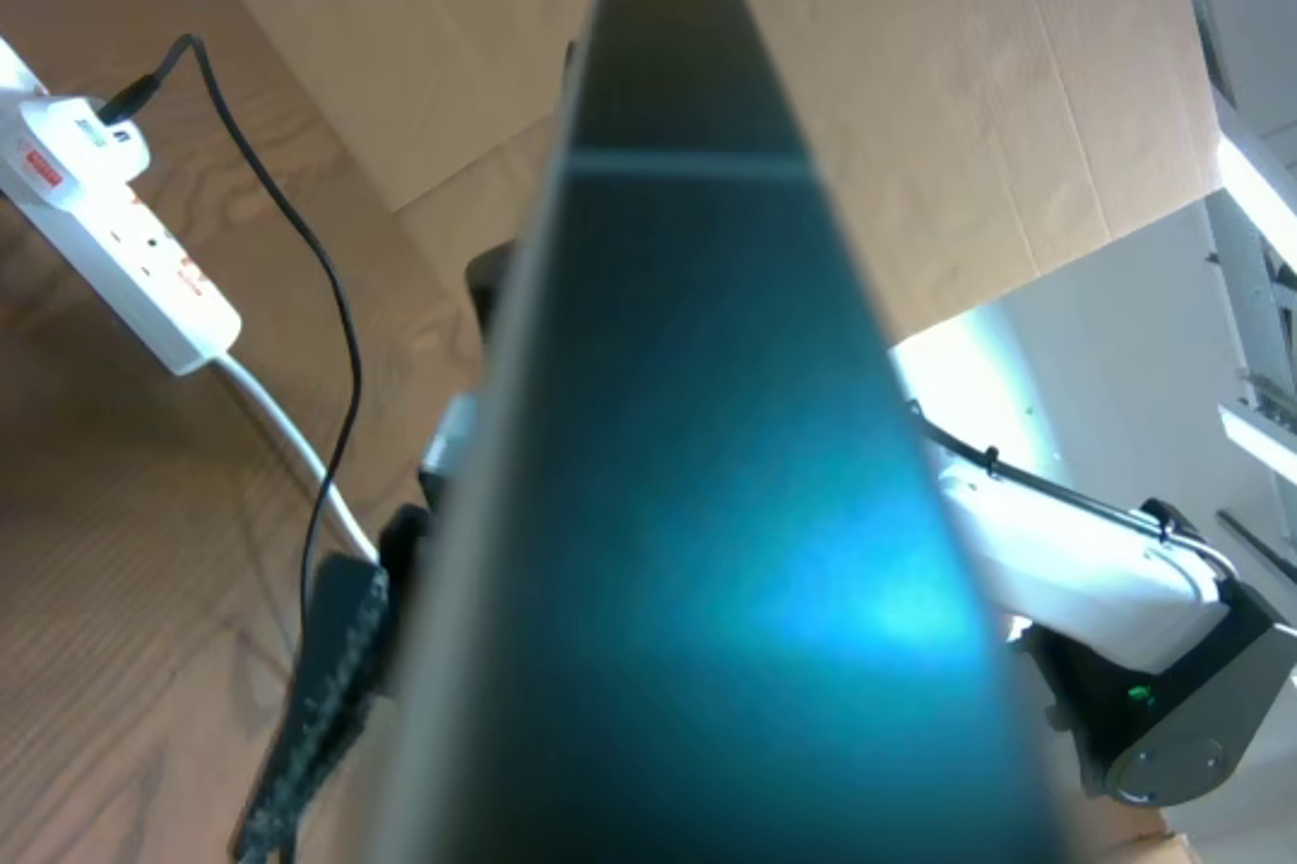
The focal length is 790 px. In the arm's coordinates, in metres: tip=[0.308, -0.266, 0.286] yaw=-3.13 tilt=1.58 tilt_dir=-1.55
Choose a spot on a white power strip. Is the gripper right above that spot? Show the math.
White power strip: at (61, 162)
Spot straight below the gripper: below the image
Gap right in the image ≈ -0.176 m
Gap up in the image ≈ 0.340 m
Image right, in the arm's axes = (cos(yaw), sin(yaw)) = (cos(-3.13), sin(-3.13)) = (-1.000, -0.012)
Image up, in the arm's axes = (-sin(yaw), cos(yaw)) = (0.012, -1.000)
Move = gap right × image right + gap up × image up = -0.176 × (-1.000, -0.012) + 0.340 × (0.012, -1.000) = (0.180, -0.338) m
Goal = tip + move = (0.308, -0.266) + (0.180, -0.338) = (0.488, -0.604) m
Length of the move = √(0.180² + (-0.338)²) = 0.383 m
Lined up (within 0.02 m)? 0.383 ≥ 0.02, so no
